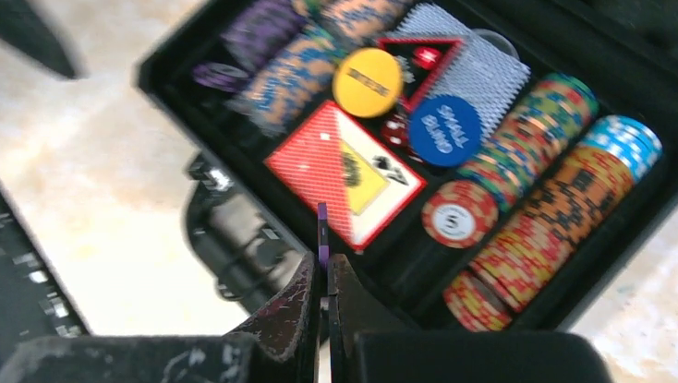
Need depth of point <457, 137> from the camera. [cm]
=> 26.6
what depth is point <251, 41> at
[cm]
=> 28.6
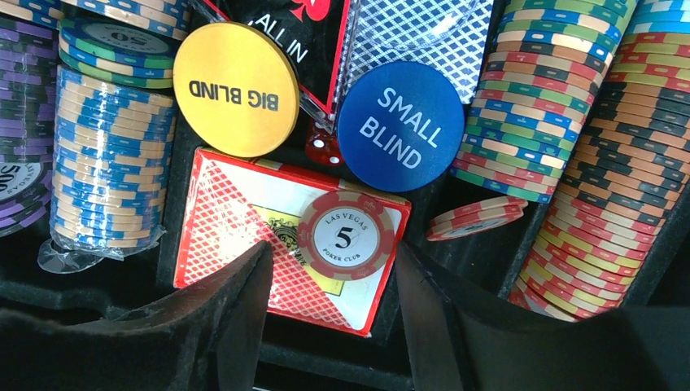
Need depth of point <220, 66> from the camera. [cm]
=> 12.1
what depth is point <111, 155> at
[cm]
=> 12.3
